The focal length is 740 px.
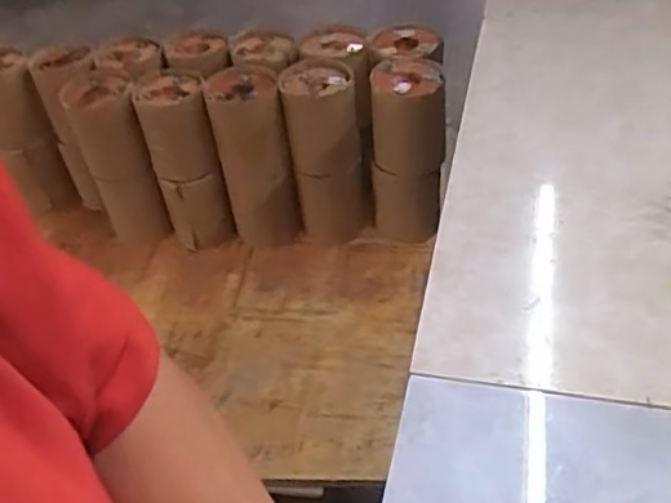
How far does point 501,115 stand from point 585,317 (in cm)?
25.8

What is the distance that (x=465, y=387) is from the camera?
0.457 meters

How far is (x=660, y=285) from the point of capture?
500 mm

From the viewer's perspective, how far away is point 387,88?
810 mm

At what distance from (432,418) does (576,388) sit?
0.297 ft

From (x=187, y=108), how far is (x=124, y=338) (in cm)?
55.8

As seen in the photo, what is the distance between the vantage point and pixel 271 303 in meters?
0.885

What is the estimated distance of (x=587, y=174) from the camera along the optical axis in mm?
595

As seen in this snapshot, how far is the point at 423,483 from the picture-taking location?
41.5 centimetres

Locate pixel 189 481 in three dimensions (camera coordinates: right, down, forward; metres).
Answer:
(-0.064, 0.101, 0.324)

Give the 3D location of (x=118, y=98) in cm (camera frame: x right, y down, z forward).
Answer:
(-25.4, -17.9, 86.4)

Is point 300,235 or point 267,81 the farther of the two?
point 300,235

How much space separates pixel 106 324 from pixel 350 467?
452 mm

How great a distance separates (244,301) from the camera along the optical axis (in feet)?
2.931

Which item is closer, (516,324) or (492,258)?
(516,324)

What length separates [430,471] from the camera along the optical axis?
419 millimetres

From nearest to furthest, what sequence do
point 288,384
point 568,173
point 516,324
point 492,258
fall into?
point 516,324, point 492,258, point 568,173, point 288,384

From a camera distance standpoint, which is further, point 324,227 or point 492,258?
point 324,227

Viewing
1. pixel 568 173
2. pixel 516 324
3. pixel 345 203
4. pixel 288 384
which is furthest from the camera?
pixel 345 203

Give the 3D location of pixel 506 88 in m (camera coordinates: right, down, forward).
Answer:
(0.165, -0.158, 0.707)

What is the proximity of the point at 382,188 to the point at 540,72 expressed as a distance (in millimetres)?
249

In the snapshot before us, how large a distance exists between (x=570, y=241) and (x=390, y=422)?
0.305m

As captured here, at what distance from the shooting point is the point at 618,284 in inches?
19.75
